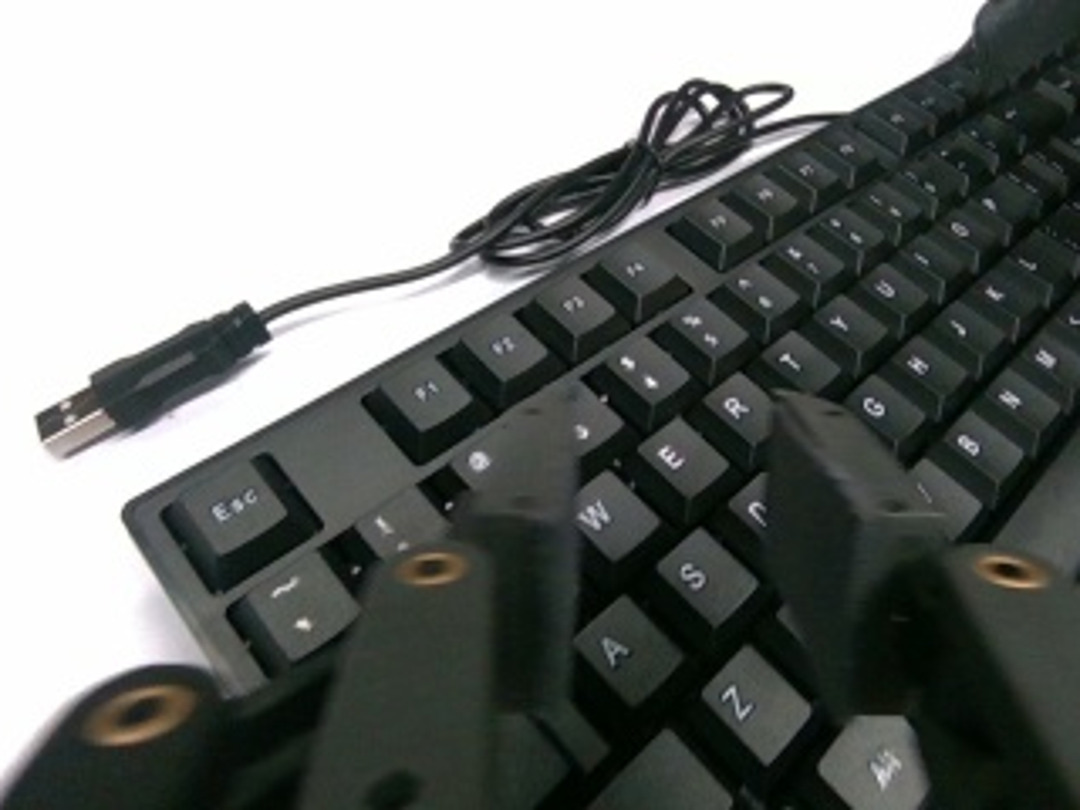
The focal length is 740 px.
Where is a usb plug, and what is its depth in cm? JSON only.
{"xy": [150, 379], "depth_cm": 14.8}
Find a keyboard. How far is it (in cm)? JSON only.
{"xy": [946, 271], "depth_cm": 18.4}
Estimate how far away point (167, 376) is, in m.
0.149
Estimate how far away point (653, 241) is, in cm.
18.0
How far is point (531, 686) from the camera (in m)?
0.078
